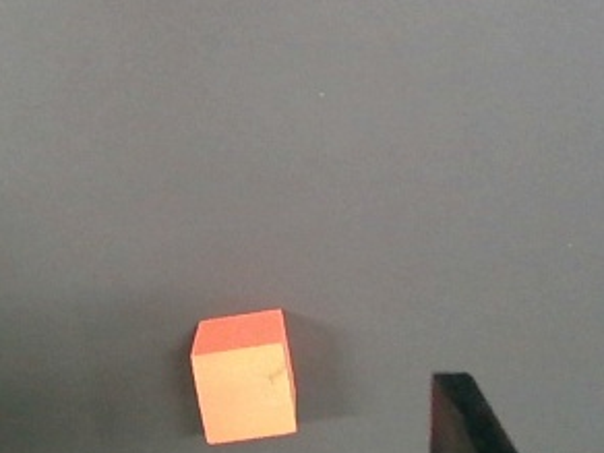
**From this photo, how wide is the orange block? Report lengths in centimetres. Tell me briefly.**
The orange block: about 6.4cm.

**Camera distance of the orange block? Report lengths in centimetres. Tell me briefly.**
Depth: 52.4cm.

